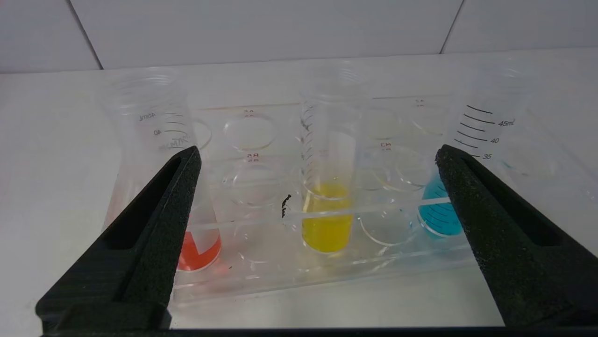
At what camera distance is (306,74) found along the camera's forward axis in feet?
1.096

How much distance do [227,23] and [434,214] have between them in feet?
0.877

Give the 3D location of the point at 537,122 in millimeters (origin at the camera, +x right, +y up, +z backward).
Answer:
(249, 45, -308)

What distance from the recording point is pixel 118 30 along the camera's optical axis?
11.86 inches

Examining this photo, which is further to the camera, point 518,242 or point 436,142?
point 436,142

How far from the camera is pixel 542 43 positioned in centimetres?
38.7

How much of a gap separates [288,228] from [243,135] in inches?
4.12

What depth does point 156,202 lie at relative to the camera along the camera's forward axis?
0.090 m

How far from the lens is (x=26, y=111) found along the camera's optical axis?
0.927 feet

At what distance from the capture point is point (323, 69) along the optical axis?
336 mm

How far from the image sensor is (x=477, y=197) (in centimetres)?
9.3

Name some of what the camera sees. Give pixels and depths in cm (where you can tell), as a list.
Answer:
- clear rack [281, 276]
- red-orange tube [198, 248]: 16.8 cm

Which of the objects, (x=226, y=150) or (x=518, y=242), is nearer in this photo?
(x=518, y=242)

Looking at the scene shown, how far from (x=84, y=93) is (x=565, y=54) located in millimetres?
584

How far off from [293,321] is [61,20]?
1.118ft

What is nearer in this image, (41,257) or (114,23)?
(41,257)

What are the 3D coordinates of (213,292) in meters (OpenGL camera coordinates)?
(-0.052, -0.079, -0.187)

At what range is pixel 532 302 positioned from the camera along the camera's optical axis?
2.72 inches
